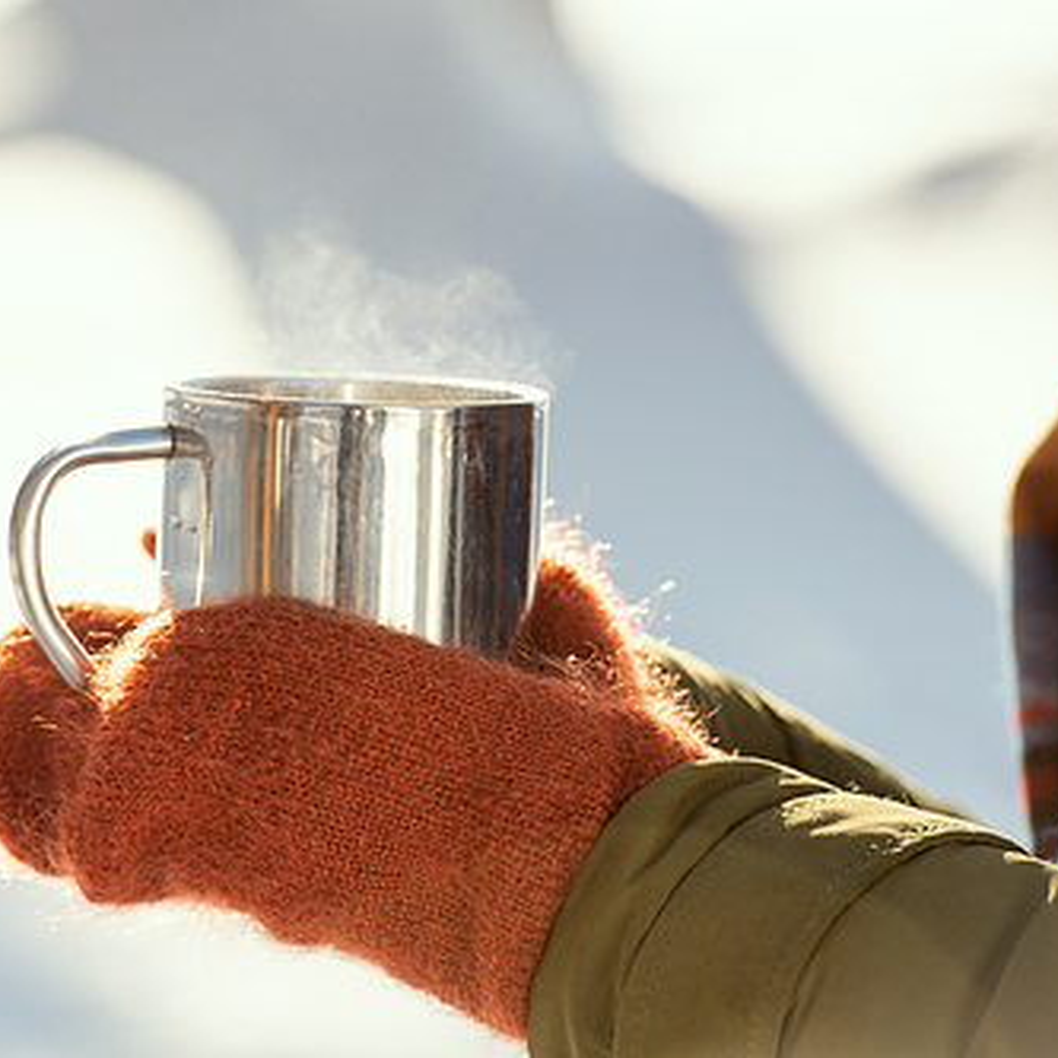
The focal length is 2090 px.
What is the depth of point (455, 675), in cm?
43.2
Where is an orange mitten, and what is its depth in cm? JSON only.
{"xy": [325, 776], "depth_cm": 43.1}
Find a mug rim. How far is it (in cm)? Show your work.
Pixel: (363, 392)
Opposite edges: (166, 386), (548, 395)
Size in the image = √((548 − 166)² + (395 − 386)²) = 382 px
Real size ≈ 9.0 cm
Distance = focal length × real size ÷ size in the image = 2090 × 9.0 ÷ 382 = 49.2 cm
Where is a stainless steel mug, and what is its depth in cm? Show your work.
Pixel: (328, 500)
Opposite edges: (17, 513), (538, 494)
Size in the image = √((538 − 17)² + (513 − 494)²) = 521 px
Real size ≈ 10.9 cm
Distance = focal length × real size ÷ size in the image = 2090 × 10.9 ÷ 521 = 43.7 cm
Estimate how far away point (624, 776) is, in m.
0.428
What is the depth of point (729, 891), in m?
0.400
